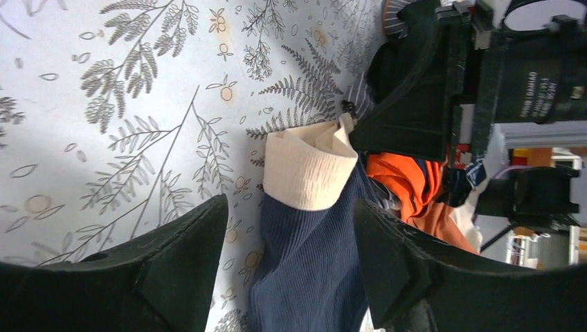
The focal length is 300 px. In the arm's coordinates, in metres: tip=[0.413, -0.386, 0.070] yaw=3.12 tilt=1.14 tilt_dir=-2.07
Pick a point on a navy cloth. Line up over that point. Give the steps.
Navy cloth: pixel (306, 297)
Spot straight below the gripper: (230, 202)
Gap right in the image ≈ 0.062 m
Gap up in the image ≈ -0.071 m
Image right, in the arm's axes = (cos(yaw), sin(yaw)) = (cos(3.12), sin(3.12)) = (-1.000, 0.022)
Image up, in the arm's axes = (-sin(yaw), cos(yaw)) = (-0.022, -1.000)
Move = gap right × image right + gap up × image up = 0.062 × (-1.000, 0.022) + (-0.071) × (-0.022, -1.000) = (-0.060, 0.072) m
Target = tip + move = (0.413, -0.386) + (-0.060, 0.072) = (0.353, -0.314) m
Length of the move = √((-0.060)² + 0.072²) = 0.094 m
Lined up to begin with (within 0.02 m)? 0.094 ≥ 0.02, so no
